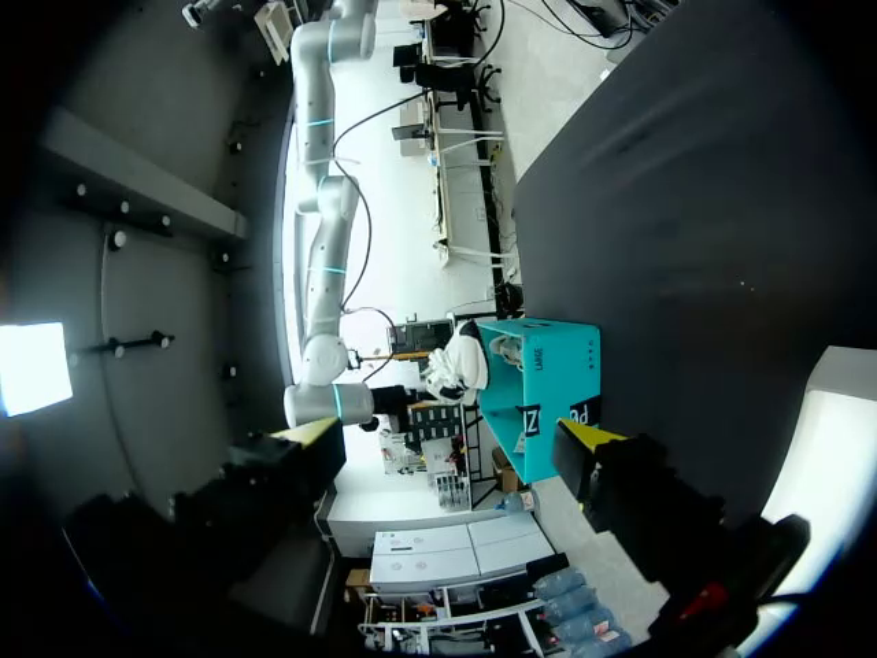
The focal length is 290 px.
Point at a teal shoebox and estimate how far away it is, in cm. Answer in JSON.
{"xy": [555, 384], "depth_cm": 46.0}
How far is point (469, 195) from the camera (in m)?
3.319
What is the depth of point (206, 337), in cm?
232.4
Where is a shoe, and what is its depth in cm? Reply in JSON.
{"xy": [458, 373], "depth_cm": 55.0}
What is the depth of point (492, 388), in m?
0.854
